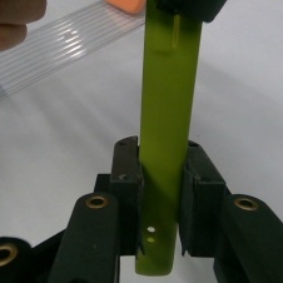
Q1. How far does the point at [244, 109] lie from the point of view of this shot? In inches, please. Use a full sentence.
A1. The point at [244, 109] lies at roughly 9.0 in from the camera.

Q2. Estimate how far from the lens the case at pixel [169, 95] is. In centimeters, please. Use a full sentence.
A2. From the lens, the case at pixel [169, 95] is about 7.6 cm away.

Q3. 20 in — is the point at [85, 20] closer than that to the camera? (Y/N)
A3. Y

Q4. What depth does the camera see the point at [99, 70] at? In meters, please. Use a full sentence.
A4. The point at [99, 70] has a depth from the camera of 0.272 m.

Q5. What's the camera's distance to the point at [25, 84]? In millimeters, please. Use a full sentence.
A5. Relative to the camera, the point at [25, 84] sits at a depth of 266 mm.

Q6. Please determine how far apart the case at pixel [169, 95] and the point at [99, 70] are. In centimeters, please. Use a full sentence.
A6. The case at pixel [169, 95] and the point at [99, 70] are 21.1 cm apart.

